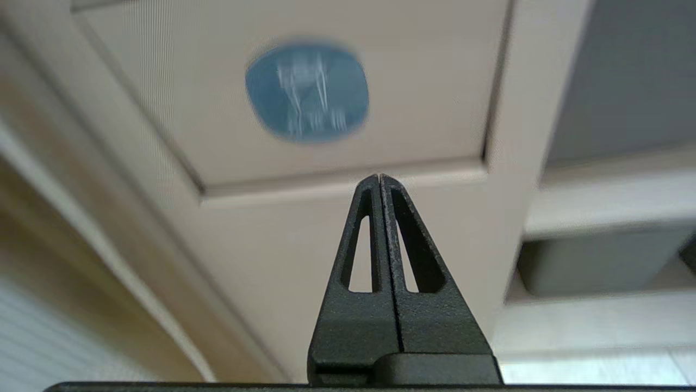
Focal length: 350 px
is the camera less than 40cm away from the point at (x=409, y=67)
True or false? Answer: true
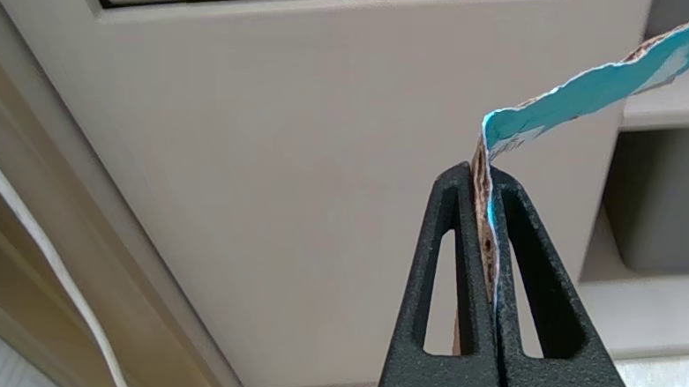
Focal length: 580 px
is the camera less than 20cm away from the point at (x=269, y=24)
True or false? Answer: false
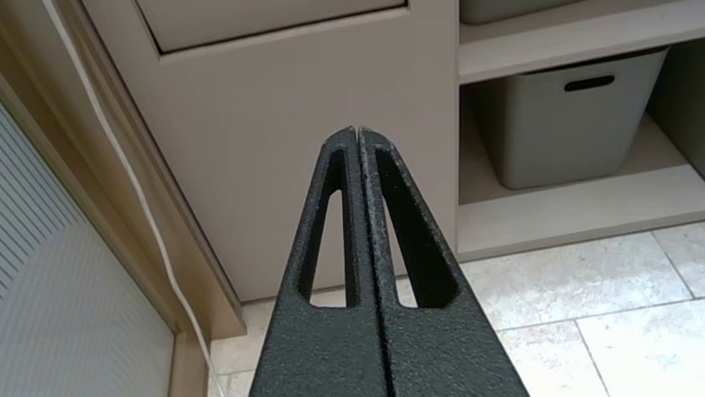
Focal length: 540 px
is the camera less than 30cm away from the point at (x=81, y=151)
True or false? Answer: false
